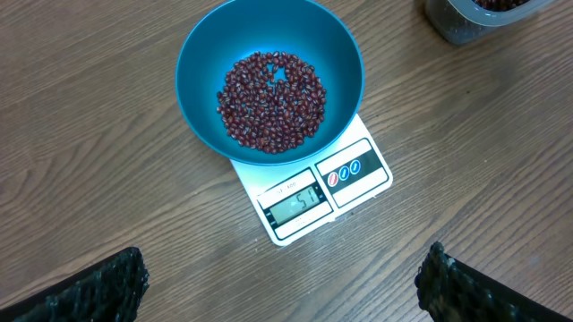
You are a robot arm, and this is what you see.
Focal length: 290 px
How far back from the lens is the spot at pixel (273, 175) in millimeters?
319 millimeters
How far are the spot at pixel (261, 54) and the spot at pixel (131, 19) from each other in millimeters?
201 millimeters
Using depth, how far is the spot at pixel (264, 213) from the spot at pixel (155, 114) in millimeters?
183 millimeters
